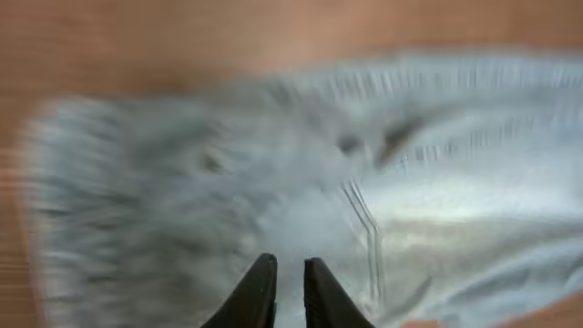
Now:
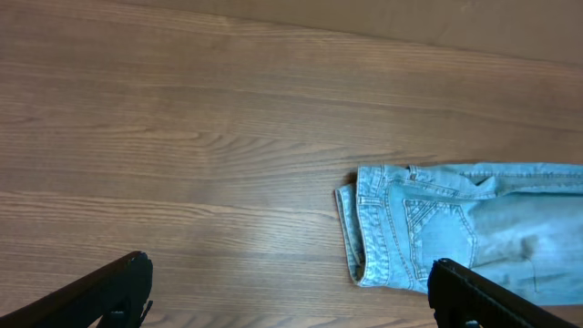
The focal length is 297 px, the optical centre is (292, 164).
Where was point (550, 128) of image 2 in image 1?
out of view
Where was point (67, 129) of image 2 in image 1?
out of view
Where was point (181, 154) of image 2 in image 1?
[41, 32]
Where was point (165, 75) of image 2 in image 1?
out of view
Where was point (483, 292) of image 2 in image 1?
on the gripper
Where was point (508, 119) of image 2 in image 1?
out of view
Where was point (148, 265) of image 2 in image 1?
on the gripper
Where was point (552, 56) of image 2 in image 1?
out of view
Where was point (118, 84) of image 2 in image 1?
out of view
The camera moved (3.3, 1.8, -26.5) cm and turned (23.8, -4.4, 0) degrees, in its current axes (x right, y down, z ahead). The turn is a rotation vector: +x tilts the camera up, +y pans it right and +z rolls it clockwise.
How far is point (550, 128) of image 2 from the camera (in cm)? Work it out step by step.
Match in image 1: out of view, so can't triangulate
Depth by eye ≈ 62.2 cm
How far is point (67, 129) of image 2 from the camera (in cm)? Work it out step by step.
Match in image 1: out of view, so can't triangulate
Depth by eye ≈ 47.7 cm
